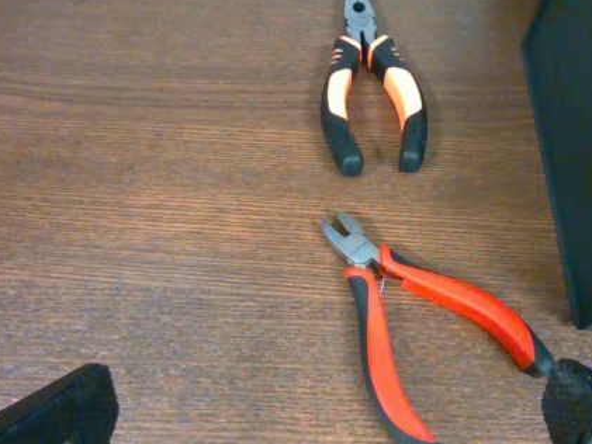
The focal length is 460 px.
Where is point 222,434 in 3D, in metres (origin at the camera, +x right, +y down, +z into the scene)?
(-0.028, 0.082, 0.176)

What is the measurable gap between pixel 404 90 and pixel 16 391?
0.223 meters

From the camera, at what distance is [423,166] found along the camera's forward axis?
0.759 feet

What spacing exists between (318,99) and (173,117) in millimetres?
82

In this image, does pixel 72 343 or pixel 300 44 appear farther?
pixel 300 44

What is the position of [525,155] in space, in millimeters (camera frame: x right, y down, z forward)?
(120, -35, 230)

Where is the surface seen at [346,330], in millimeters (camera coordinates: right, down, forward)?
(22, 46, 192)

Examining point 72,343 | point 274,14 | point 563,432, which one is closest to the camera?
point 563,432

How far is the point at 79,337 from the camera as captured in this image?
20.1 cm

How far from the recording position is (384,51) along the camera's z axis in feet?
0.832

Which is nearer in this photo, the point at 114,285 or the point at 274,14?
the point at 114,285

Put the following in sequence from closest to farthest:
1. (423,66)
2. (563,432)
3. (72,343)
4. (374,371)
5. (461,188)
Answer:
(563,432) → (374,371) → (72,343) → (461,188) → (423,66)

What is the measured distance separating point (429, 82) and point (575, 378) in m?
0.214

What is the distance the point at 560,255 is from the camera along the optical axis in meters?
0.201

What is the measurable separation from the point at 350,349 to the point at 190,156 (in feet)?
0.428

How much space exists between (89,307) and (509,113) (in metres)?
0.234

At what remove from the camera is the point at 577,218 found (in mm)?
194

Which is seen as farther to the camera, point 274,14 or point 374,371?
point 274,14

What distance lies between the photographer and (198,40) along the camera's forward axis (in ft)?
0.960

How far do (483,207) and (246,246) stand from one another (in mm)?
116

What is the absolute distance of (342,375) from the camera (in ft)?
0.601

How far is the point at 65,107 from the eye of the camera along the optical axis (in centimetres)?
27.1

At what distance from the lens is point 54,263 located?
8.66 inches
